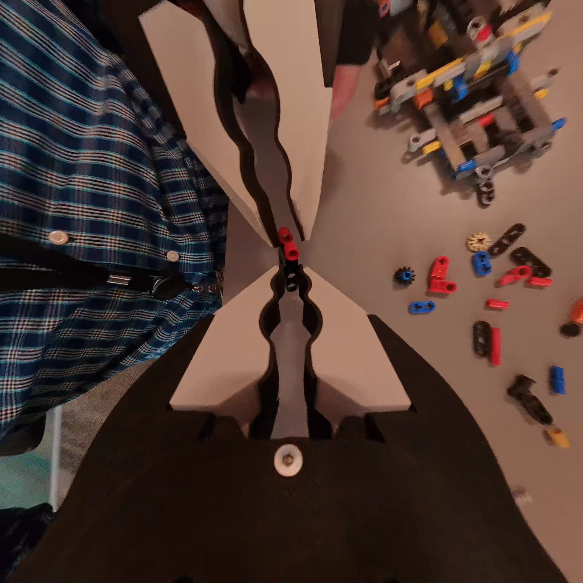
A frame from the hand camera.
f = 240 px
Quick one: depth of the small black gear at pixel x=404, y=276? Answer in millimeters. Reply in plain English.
Looks like 164 millimetres.
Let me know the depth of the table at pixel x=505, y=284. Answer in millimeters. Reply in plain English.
The camera is 154 millimetres from the table at pixel x=505, y=284.
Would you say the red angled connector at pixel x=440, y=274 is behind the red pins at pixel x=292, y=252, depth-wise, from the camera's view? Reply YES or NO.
YES
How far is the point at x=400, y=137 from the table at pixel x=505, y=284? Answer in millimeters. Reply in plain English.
Best guess: 123 millimetres.
